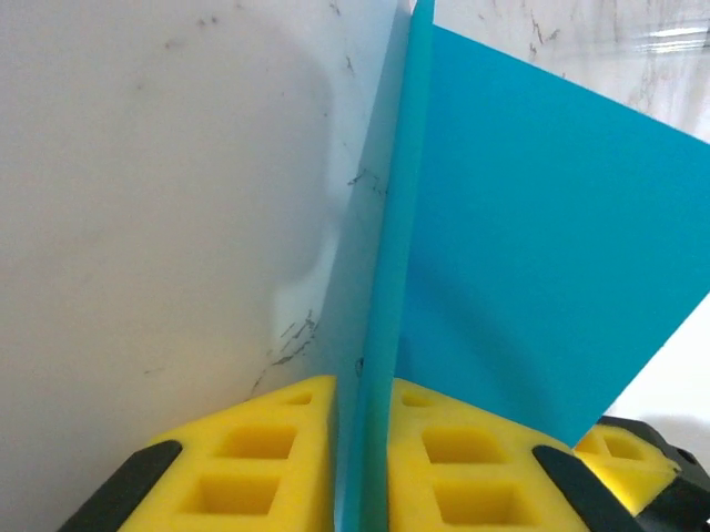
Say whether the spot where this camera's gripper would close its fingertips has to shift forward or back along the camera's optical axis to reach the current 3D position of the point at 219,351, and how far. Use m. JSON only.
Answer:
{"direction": "back", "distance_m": 0.019}

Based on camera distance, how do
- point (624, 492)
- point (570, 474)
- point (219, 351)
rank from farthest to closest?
point (624, 492) → point (219, 351) → point (570, 474)

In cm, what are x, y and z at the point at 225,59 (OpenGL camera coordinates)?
(-1.9, 3.1, -6.6)

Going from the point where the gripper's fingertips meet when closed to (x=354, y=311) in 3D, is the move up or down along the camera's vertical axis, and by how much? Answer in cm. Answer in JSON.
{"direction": "up", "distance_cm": 1.8}

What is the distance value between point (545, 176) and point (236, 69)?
0.066 m

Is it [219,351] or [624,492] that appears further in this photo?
[624,492]

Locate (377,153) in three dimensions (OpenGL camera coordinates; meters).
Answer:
(0.005, 0.025, -0.099)

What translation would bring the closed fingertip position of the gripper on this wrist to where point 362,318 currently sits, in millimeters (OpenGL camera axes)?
(1, 16, -13)

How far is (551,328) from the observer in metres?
0.097

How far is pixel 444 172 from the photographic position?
0.332 feet

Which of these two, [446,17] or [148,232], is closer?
[148,232]

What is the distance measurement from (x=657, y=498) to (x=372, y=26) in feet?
0.501

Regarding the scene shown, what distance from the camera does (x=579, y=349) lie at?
9.5 cm

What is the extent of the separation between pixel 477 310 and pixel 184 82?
7.7 centimetres

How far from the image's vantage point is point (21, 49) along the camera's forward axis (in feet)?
0.156

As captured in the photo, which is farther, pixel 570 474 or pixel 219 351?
pixel 219 351

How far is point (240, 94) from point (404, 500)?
6.3 centimetres

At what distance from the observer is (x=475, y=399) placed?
4.16 inches

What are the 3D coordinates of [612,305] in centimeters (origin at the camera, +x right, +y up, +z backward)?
(5.4, -0.9, -9.0)

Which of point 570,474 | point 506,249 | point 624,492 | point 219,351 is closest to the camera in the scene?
point 570,474

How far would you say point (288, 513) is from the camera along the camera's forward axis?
0.049 metres

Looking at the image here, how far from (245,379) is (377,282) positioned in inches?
1.51

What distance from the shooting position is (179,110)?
0.062m

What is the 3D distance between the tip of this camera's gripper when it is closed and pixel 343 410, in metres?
0.017

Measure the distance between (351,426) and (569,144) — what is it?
0.084 metres

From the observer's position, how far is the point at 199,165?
2.61 inches

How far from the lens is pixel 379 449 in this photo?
0.076 meters
